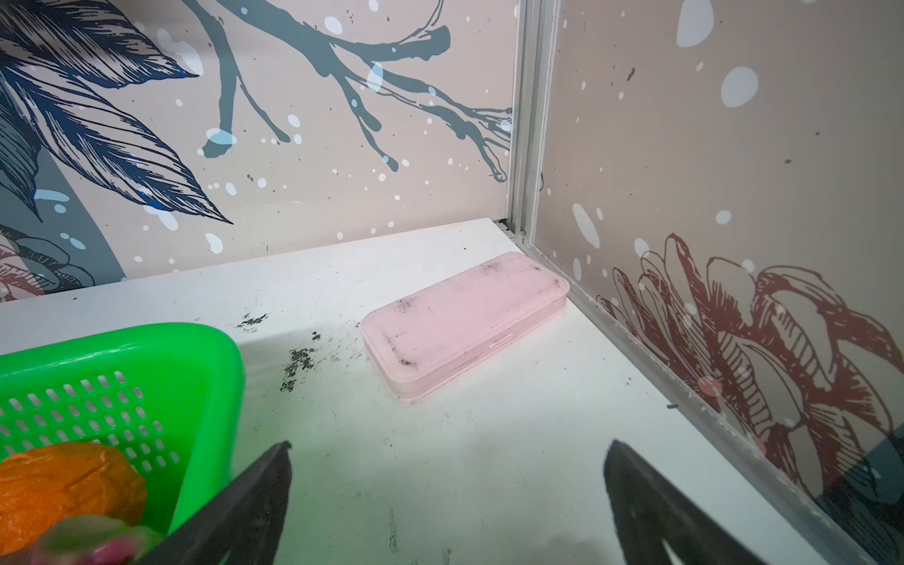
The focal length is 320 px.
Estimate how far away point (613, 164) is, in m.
0.34
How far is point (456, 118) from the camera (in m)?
0.46
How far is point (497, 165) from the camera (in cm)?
50.5
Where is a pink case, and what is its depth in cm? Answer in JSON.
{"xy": [431, 334], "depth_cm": 26.9}
